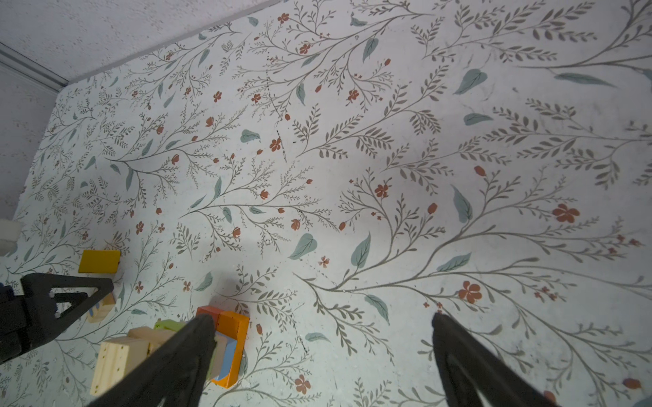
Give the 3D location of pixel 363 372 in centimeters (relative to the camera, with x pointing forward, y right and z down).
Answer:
(19.3, 3.3, 13.9)

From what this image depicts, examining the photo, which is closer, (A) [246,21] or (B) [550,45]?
(B) [550,45]

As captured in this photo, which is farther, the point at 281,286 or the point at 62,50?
the point at 62,50

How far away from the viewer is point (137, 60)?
45.5cm

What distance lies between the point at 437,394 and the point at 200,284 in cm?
25.6

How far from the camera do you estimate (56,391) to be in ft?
1.01

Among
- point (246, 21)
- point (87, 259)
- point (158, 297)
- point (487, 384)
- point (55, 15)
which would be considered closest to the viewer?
point (487, 384)

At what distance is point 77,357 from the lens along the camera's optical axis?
309mm

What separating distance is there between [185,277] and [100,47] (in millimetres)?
551

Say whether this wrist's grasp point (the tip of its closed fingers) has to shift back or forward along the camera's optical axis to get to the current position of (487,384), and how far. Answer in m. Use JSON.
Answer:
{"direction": "back", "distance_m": 0.030}

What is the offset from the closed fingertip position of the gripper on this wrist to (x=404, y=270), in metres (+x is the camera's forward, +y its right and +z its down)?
(0.107, 0.072, 0.010)

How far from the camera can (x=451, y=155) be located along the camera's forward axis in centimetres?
21.2

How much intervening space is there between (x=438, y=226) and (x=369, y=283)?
0.08 m

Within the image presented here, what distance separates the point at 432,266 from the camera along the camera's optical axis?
0.20m

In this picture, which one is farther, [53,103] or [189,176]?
[53,103]

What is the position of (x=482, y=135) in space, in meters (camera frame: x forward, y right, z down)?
(0.207, 0.144, -0.053)

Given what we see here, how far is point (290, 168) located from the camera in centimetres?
26.9

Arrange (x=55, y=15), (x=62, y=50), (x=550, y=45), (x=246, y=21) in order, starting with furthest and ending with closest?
(x=62, y=50), (x=55, y=15), (x=246, y=21), (x=550, y=45)

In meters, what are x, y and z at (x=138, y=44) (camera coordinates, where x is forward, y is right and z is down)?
(0.480, -0.392, -0.303)

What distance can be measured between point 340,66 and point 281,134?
4.20 inches

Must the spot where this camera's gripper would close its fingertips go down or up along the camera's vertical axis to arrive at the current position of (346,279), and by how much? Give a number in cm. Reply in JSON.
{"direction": "down", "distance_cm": 2.2}

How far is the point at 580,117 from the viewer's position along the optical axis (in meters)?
0.19

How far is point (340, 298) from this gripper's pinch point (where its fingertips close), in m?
0.13

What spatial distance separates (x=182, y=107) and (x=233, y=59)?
0.11 meters

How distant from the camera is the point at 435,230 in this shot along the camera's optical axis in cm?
20.1

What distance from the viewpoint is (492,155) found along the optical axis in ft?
0.66

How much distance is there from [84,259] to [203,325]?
1.191 ft
